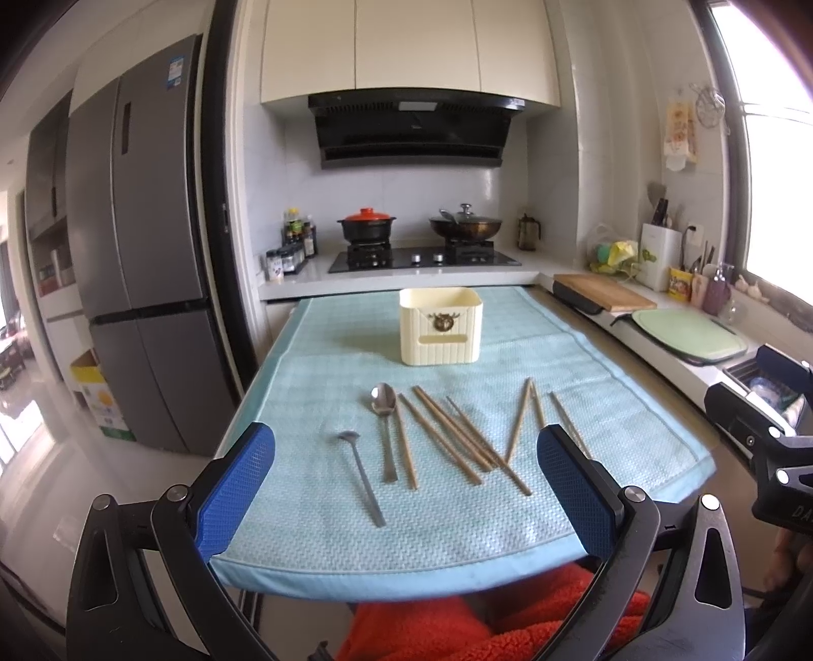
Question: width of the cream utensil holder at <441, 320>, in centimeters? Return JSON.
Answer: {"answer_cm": 15.6}

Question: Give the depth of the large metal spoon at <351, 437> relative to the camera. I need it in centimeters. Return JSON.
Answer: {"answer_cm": 45.1}

